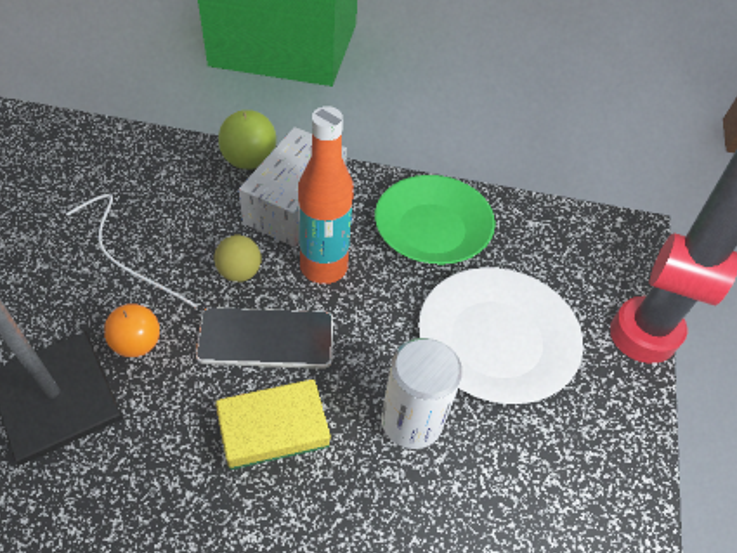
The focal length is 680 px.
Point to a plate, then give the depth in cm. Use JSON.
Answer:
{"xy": [505, 333], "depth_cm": 80.4}

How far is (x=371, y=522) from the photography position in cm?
66.1

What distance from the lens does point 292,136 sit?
899 millimetres

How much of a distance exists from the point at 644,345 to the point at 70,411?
2.064ft

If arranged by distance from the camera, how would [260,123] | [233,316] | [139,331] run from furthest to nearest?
[260,123], [233,316], [139,331]

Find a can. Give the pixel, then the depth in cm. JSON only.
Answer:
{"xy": [420, 392], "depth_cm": 61.7}

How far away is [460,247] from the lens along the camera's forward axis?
0.878 m

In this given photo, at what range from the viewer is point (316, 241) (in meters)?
0.775

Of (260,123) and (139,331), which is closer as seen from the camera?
(139,331)

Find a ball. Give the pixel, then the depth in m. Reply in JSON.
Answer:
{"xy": [238, 259], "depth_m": 0.788}

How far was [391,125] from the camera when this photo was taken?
229.6 centimetres

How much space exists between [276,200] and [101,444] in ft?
1.148

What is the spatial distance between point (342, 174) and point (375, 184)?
230 mm

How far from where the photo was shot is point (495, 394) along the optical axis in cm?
74.1

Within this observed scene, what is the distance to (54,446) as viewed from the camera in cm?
67.2

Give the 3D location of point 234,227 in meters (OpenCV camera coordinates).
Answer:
(-0.175, -0.064, 0.882)

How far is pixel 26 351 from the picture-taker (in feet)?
2.056

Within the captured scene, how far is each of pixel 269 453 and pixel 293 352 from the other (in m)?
0.130

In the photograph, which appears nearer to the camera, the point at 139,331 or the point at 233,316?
the point at 139,331

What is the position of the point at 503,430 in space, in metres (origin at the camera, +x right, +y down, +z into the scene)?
(0.144, 0.166, 0.733)
